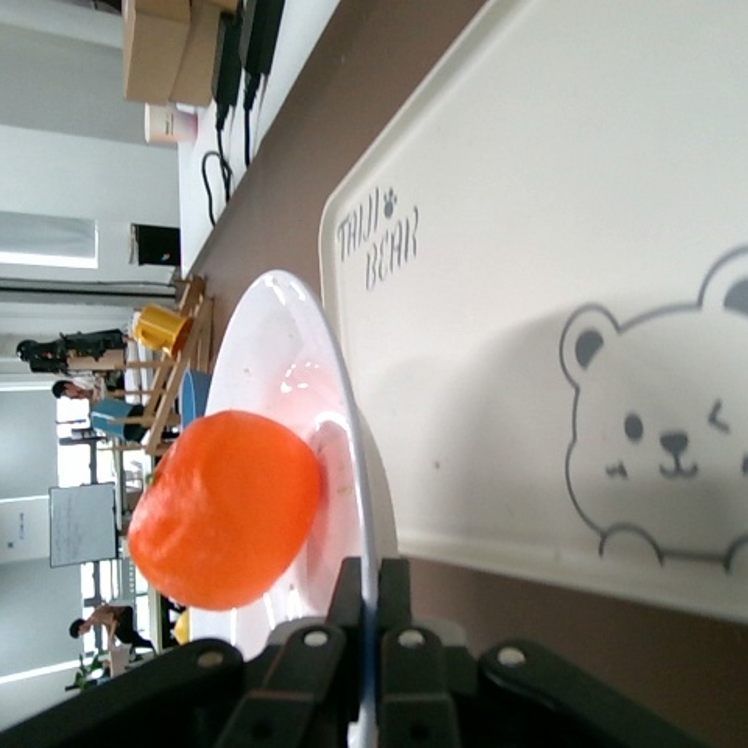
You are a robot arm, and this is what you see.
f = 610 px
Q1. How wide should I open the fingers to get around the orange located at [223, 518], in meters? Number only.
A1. 0.060

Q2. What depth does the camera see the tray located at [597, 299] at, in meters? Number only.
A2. 0.240

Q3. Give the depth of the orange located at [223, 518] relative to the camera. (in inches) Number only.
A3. 8.4

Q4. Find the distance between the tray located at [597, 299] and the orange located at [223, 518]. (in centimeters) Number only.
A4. 16.4

